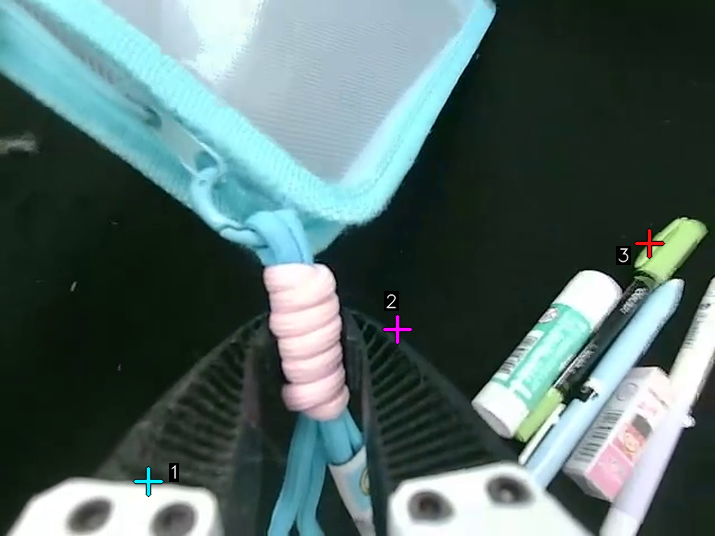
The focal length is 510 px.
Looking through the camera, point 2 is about 22 cm away.
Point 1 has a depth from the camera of 8 cm.
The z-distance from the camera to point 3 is 24 cm.
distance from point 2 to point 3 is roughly 13 cm
